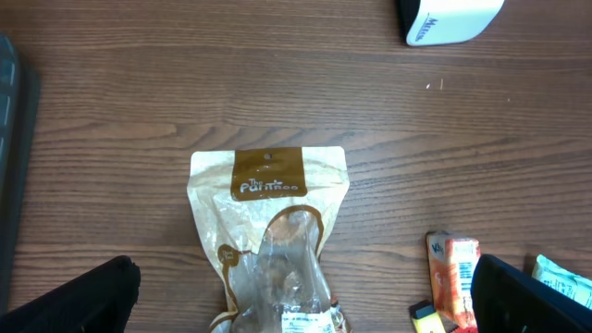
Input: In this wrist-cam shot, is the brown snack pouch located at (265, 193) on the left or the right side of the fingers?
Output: Left
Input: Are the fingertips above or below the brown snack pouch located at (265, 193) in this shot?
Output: Below
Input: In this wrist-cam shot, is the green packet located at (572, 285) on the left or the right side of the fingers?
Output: Right
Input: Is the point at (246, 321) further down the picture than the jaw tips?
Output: Yes
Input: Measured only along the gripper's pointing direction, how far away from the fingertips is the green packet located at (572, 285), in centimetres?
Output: Approx. 13.6 centimetres
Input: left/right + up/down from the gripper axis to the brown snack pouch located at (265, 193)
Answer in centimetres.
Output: 2.8 centimetres to the left and 7.0 centimetres down
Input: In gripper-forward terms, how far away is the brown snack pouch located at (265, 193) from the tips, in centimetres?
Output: Approx. 16.5 centimetres
